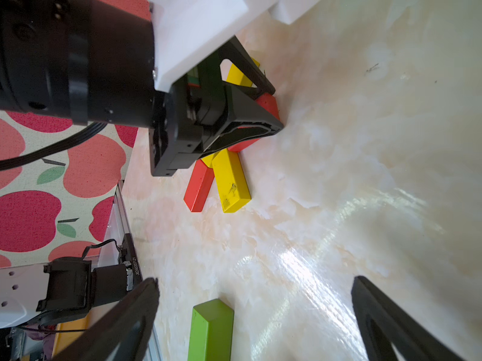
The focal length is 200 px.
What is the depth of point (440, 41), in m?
0.11
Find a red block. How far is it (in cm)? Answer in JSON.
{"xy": [201, 177], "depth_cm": 24.6}
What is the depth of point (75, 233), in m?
0.62
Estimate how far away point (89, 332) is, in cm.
6.5
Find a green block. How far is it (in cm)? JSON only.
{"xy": [212, 319], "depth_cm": 18.4}
